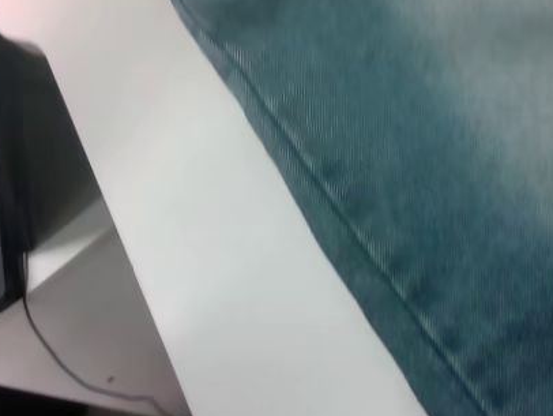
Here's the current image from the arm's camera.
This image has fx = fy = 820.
**Question:** Checking: how far is point (436, 277) from the shorts near (525, 192), in centimetres? Format: JSON
**Answer:** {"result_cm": 3.9}

**Question:** How far are point (444, 208) and point (106, 149) from each other, in centimetres? Format: JSON
**Answer:** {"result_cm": 19.2}

**Question:** What's the depth to the shorts near (525, 192), in centimetres? Format: JSON
**Answer:** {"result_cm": 26.1}

**Question:** Looking at this photo, what's the depth of point (444, 208), in centimetres? Format: JSON
**Answer:** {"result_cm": 27.6}

**Question:** How far away does point (334, 175) sit from the point where this was shot, in centimetres? Format: JSON
**Answer:** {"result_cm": 30.7}

